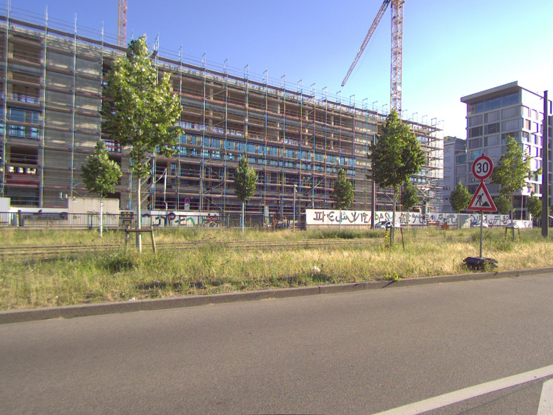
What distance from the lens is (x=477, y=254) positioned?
35.3 feet

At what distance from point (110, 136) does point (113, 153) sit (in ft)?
114

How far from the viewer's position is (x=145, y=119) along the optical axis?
872cm

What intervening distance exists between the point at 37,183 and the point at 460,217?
5129 centimetres

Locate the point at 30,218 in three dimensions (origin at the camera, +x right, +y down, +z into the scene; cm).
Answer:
(-2256, 96, 3202)

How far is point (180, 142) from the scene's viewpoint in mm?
43432

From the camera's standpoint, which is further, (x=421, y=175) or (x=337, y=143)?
(x=421, y=175)

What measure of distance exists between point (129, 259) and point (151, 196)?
35.0 metres

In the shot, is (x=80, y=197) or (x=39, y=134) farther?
(x=39, y=134)

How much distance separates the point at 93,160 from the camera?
22.2 m

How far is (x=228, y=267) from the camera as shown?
8312 millimetres

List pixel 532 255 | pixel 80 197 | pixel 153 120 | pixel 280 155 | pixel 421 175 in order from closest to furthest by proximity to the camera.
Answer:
pixel 153 120
pixel 532 255
pixel 80 197
pixel 280 155
pixel 421 175

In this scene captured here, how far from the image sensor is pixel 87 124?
130ft

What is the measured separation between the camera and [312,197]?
53953 millimetres

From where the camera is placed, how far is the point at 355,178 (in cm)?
6113

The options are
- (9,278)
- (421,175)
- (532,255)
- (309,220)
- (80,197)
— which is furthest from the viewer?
(421,175)

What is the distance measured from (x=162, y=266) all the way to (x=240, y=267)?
186 cm

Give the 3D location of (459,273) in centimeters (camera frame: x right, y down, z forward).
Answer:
(421, 146, 767)

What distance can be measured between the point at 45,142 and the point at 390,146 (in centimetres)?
3831

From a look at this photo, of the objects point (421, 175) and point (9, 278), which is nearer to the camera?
point (9, 278)

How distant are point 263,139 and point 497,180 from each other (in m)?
34.7

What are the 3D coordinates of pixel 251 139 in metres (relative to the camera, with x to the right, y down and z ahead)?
(-3.61, -9.53, 49.60)

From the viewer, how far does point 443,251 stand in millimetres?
11248
